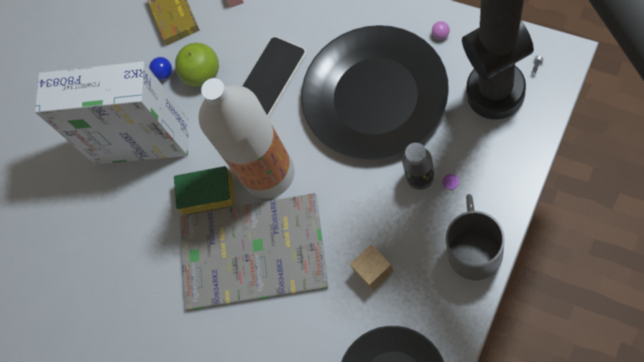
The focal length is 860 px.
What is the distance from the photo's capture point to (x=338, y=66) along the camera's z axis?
143.5 cm

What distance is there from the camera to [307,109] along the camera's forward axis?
140.3cm

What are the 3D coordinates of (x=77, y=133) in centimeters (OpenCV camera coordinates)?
(-37.8, -7.3, 134.0)

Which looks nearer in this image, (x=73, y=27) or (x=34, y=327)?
(x=34, y=327)

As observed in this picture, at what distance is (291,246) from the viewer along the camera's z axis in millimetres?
1340

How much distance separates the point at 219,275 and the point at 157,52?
431mm

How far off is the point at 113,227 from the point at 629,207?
113.7cm

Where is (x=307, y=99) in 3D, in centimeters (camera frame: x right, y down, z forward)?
(-2.3, -13.3, 141.1)

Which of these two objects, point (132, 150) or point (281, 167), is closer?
point (281, 167)

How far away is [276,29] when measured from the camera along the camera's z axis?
58.65 inches

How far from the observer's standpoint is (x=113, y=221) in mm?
1418

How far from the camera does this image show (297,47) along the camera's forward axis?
146.1cm

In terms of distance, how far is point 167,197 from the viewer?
141.6cm

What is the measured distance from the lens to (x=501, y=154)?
4.405 feet

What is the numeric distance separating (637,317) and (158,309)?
1.04m

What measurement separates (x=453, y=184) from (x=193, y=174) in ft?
1.35

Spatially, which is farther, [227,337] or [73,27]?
[73,27]

